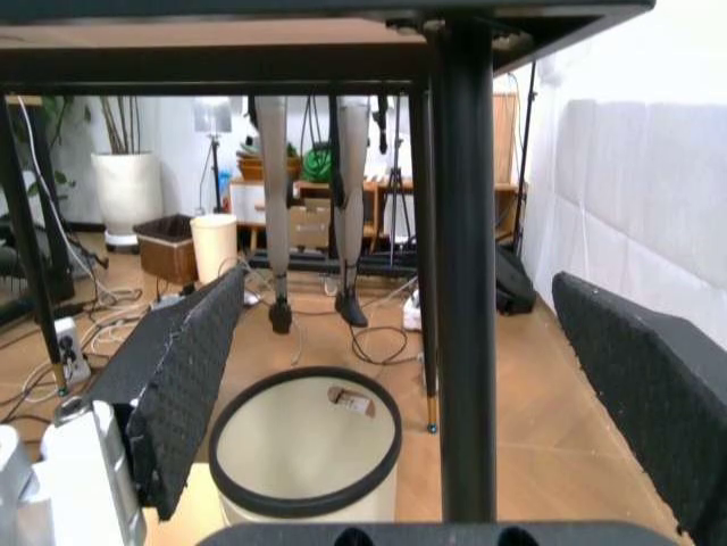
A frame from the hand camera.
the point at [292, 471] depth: 53.4 cm
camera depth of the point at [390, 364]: 142.0 cm
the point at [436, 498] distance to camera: 90.3 cm
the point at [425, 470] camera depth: 97.7 cm
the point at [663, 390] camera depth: 8.3 cm
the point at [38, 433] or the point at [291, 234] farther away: The point at [291, 234]
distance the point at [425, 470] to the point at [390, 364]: 46.4 cm
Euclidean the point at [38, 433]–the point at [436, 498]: 116.7 cm
